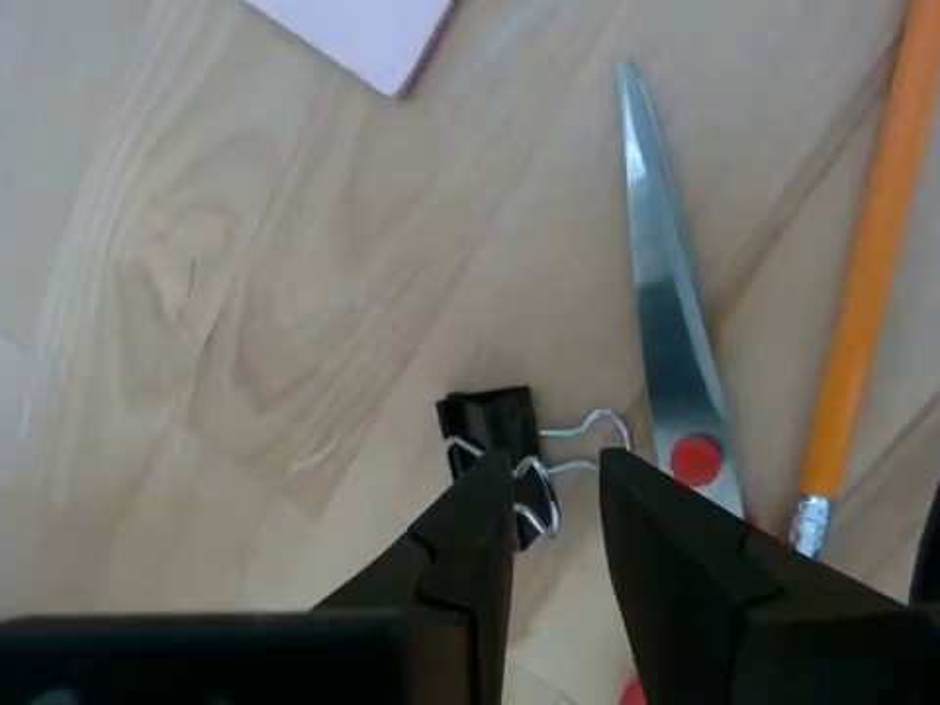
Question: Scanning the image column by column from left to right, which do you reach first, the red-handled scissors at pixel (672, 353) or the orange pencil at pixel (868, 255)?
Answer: The red-handled scissors.

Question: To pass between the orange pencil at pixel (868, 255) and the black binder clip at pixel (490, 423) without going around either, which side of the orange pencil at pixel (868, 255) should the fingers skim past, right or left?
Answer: Left.

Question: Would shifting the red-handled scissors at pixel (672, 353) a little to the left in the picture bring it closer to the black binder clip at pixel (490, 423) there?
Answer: Yes.

